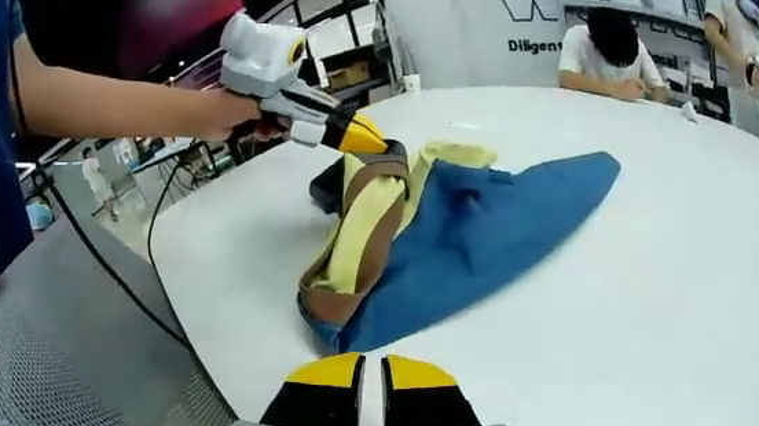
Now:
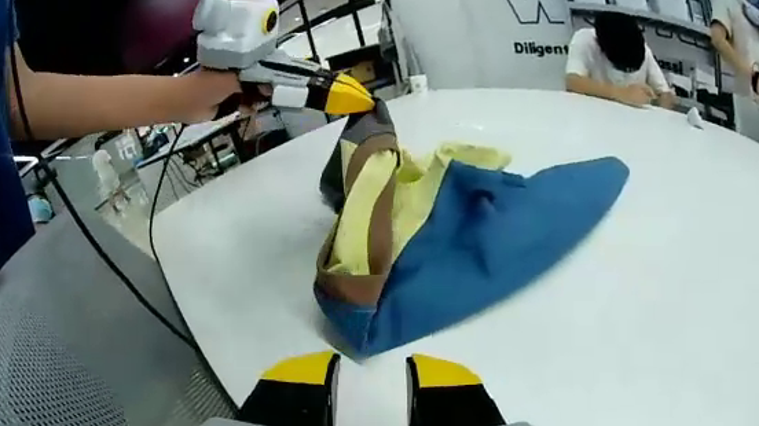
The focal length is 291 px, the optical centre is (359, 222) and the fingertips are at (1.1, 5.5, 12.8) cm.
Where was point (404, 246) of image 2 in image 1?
[390, 248]
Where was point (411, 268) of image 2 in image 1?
[396, 267]
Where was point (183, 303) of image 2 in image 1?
[178, 306]
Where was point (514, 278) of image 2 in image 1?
[502, 273]
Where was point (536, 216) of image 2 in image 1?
[524, 213]
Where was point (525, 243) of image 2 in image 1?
[513, 240]
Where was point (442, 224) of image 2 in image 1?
[427, 223]
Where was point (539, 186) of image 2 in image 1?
[528, 183]
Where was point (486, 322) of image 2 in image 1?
[470, 319]
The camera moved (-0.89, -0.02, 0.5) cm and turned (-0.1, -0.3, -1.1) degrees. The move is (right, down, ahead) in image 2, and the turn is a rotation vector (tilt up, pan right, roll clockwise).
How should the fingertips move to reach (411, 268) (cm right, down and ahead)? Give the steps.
Same point in image 1: (396, 267)
Lens distortion: too large to triangulate
Depth by eye ~ 22.6 cm
Right of the camera = (x - centre x) * depth / focal length = (411 - 359) * 22.6 / 291 = 4.0 cm
Down from the camera = (y - centre y) * depth / focal length = (268 - 222) * 22.6 / 291 = 3.6 cm
Offset = (right, down, depth) - fingertips = (4.0, 3.6, 22.6) - (1.1, 5.5, 12.8) = (2.9, -1.9, 9.8) cm
Between the fingers? no
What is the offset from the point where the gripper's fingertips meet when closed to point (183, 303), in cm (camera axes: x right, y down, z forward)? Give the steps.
Same point in image 1: (178, 306)
Lens distortion: too large to triangulate
Depth by eye ~ 26.1 cm
Right of the camera ~ -18.9 cm
Down from the camera ~ 8.6 cm
Offset = (right, down, depth) - fingertips = (-18.9, 8.6, 26.1) - (1.1, 5.5, 12.8) = (-20.0, 3.1, 13.3) cm
Between the fingers? no
